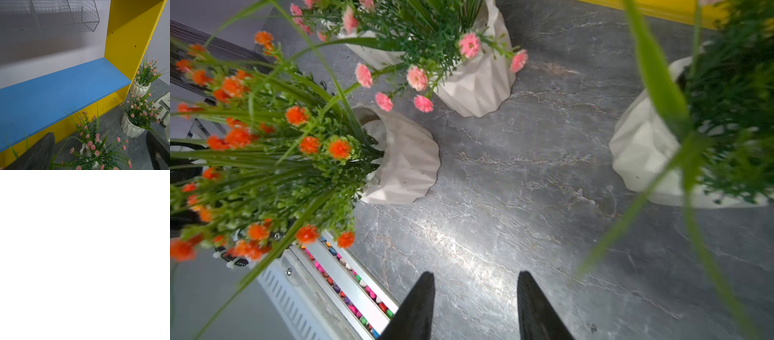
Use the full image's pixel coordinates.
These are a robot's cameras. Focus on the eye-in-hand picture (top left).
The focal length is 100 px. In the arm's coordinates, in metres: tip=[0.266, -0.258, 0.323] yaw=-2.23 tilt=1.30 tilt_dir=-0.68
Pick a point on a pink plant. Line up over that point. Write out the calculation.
Pink plant: pixel (90, 147)
Where the gripper would land: (92, 168)
Gap right in the image ≈ -0.006 m
Gap up in the image ≈ 0.035 m
Image right, in the arm's axes = (cos(yaw), sin(yaw)) = (cos(-2.23), sin(-2.23)) = (-0.612, -0.790)
Image up, in the arm's axes = (-sin(yaw), cos(yaw)) = (0.790, -0.612)
Move = gap right × image right + gap up × image up = -0.006 × (-0.612, -0.790) + 0.035 × (0.790, -0.612) = (0.031, -0.017) m
New position = tip + move = (0.266, -0.258) + (0.031, -0.017) = (0.297, -0.275) m
Distance to move = √(0.031² + (-0.017)²) = 0.035 m
Lined up to begin with (within 0.02 m)? 0.035 ≥ 0.02, so no
